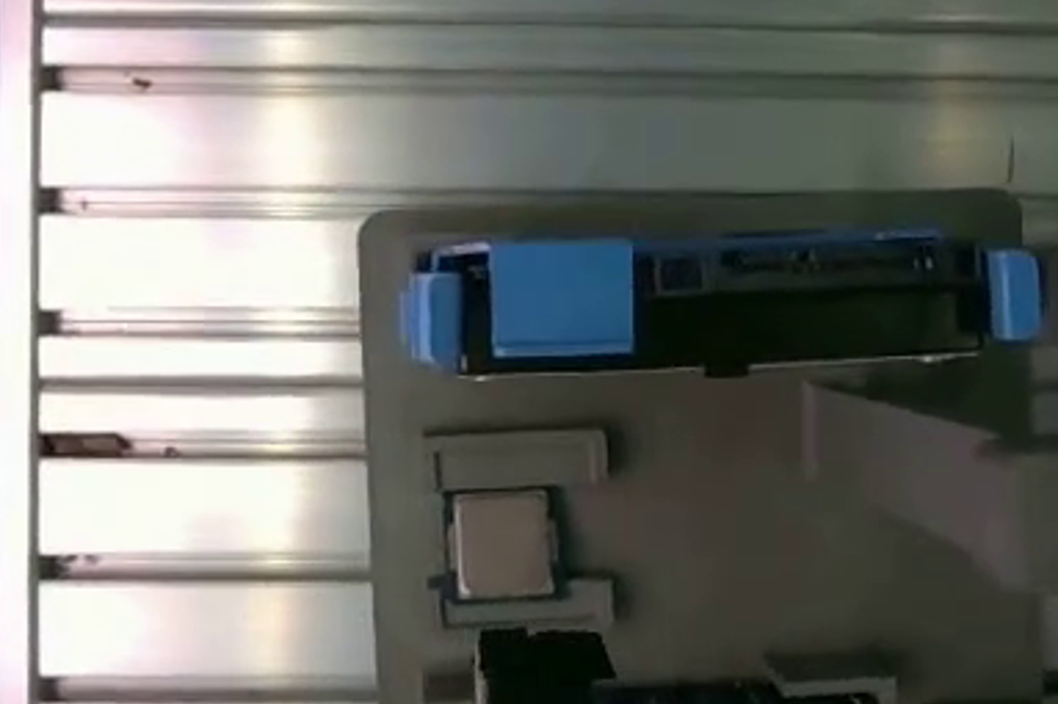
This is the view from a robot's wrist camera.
If a hook dragged the disk horizontally until it reached the nearer side edge of the picture, would it move left or right?
Right

If each half of the frame held a separate inventory, which half's inventory, right or left, would be missing the disk?
Left

Using a heat-style depth colormap where near is light and far is dark, would the disk or the processor chip near column 498, row 545 be the darker patch? Answer the disk or the processor chip near column 498, row 545.
The processor chip

